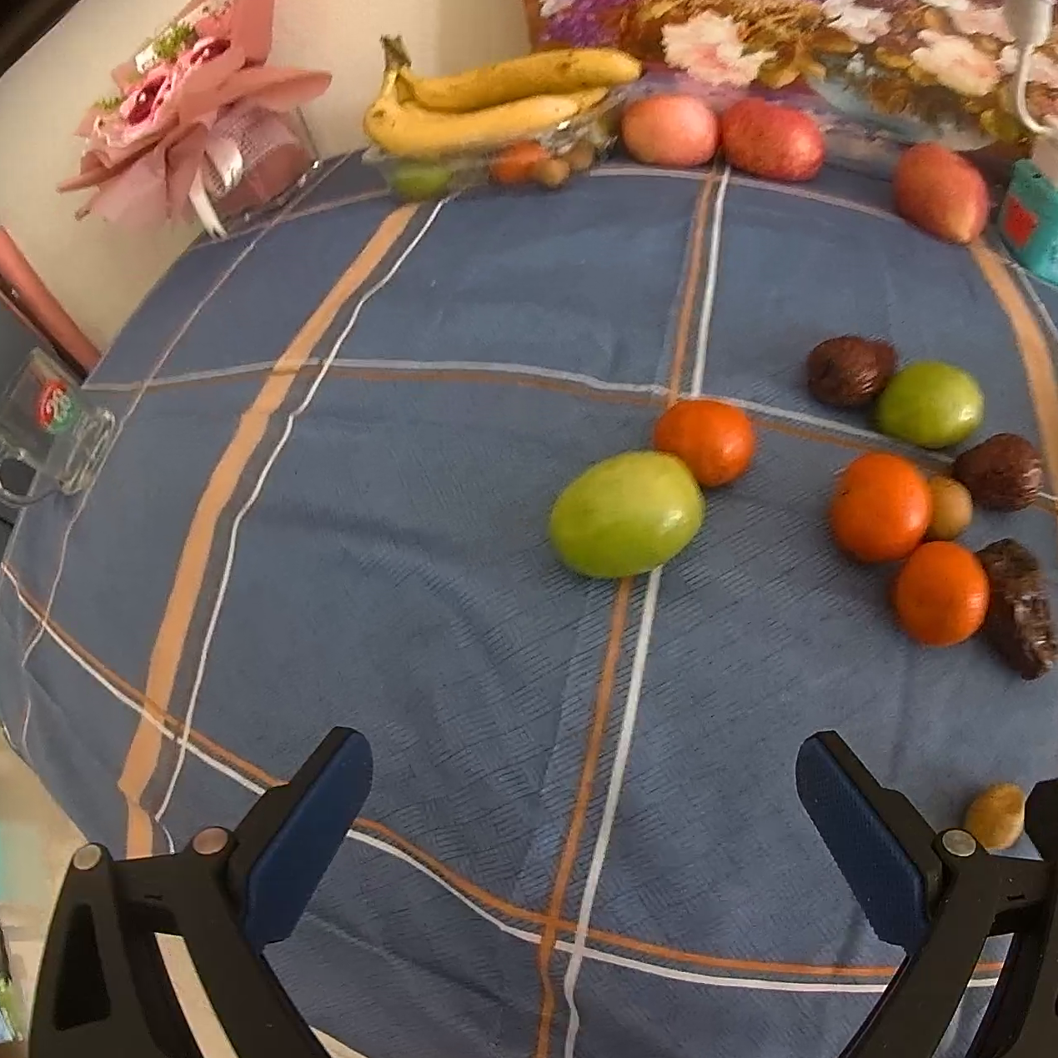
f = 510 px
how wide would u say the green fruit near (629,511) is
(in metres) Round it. ~0.05 m.
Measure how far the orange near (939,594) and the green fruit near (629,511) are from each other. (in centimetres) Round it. ~10 cm.
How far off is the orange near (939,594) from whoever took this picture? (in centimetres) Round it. ~13 cm.
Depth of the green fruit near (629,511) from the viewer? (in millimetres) ~152 mm.
